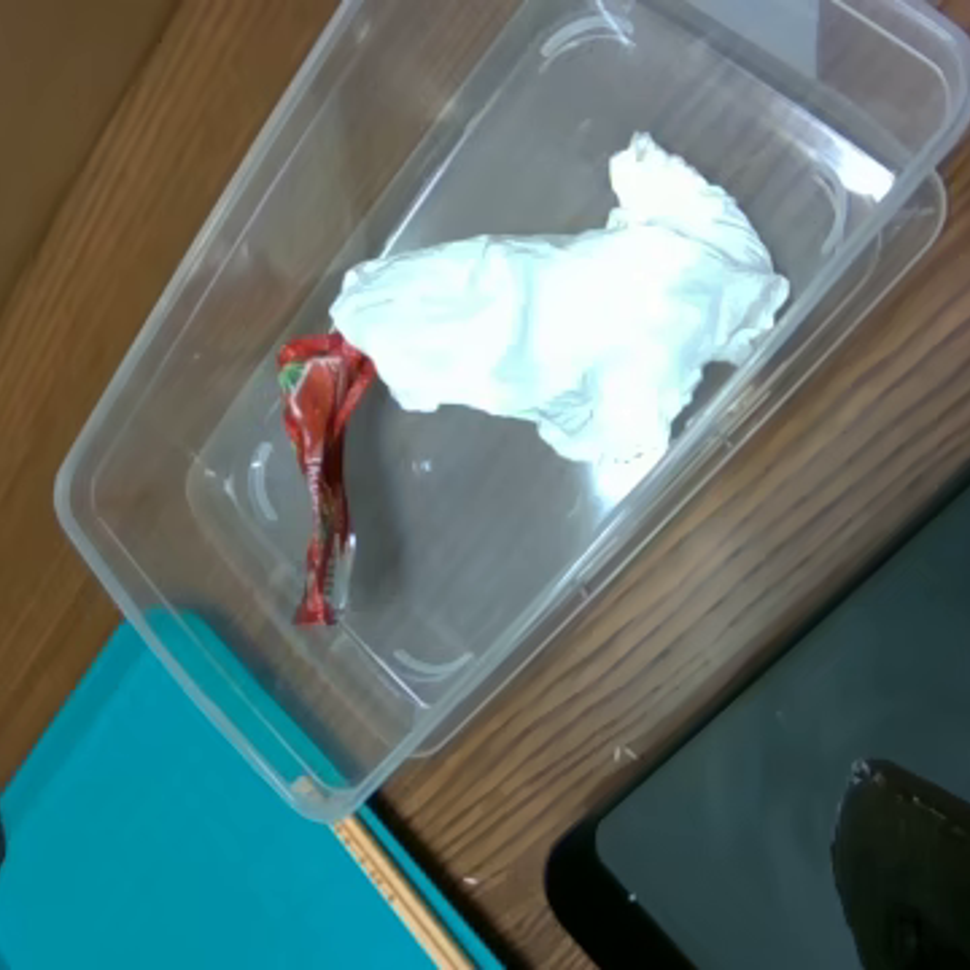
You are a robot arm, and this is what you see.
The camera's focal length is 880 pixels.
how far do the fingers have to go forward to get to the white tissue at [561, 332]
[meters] About 0.258 m along the axis.
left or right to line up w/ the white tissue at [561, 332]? Easy: right.
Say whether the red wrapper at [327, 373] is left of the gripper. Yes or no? Yes.
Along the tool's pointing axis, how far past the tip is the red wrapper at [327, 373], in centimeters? 30.9 cm in the pointing direction.
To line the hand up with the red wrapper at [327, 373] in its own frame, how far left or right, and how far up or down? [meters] Move 0.041 m to the left and 0.049 m down.
